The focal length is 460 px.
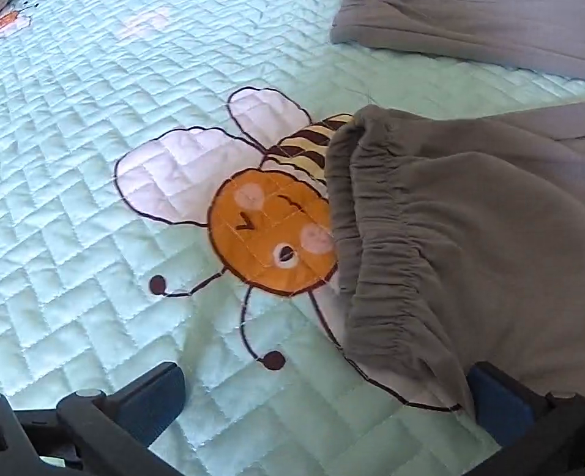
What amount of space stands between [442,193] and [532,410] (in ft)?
0.357

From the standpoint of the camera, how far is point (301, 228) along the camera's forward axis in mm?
194

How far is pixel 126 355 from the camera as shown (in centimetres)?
16.2

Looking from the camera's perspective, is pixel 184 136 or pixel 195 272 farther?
pixel 184 136

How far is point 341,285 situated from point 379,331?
24 millimetres

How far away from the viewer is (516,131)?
21.2cm

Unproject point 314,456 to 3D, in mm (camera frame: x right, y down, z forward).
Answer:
(6, 70, 135)

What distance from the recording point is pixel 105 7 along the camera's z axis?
390 mm

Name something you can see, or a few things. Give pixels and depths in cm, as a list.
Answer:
- mint quilted bedspread (44, 217): 21.1 cm

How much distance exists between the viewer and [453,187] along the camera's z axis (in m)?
0.185

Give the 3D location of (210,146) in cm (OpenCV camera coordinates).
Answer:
(-4.3, -4.8, 23.1)

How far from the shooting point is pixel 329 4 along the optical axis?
13.41 inches

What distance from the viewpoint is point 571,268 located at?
0.162 metres

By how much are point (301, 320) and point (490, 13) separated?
298mm

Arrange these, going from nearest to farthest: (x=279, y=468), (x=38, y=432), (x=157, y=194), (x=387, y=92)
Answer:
(x=38, y=432), (x=279, y=468), (x=157, y=194), (x=387, y=92)

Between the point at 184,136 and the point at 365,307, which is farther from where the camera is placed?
the point at 184,136

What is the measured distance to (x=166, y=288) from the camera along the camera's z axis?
180mm

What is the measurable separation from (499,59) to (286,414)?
0.262 m
